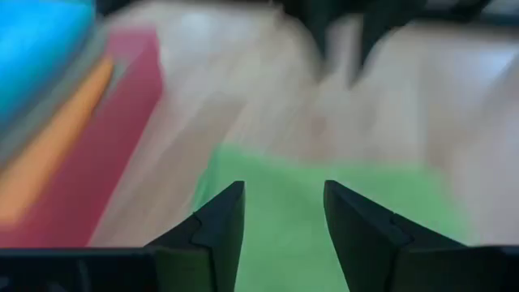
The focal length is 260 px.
[request] quick check: the bright blue towel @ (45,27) left or right of the tool tip
Tell me briefly.
[reply] Should be left.
[request] Please state the horizontal and vertical adjustment that aligns the gripper's axis with the green cloth @ (289,262). No need to be exact. Reply in plain English.
[reply] Needs 1 cm to the right and 9 cm down to point at the green cloth @ (289,262).
[request] Project the fingertip-to-green cloth @ (289,262) vector onto the approach axis: how long is it? No need to be exact. Tell me briefly.
[reply] 5 cm along the approach axis.
[request] Tell me how much farther the gripper must advance to line up with the bright blue towel. No need to be exact. Tell me briefly.
[reply] Estimated 14 cm.
[request] In the wrist image, what vertical offset does the bright blue towel have from the end effector's pointing axis? No need to be exact. Tell me briefly.
[reply] Around 8 cm up, I think.
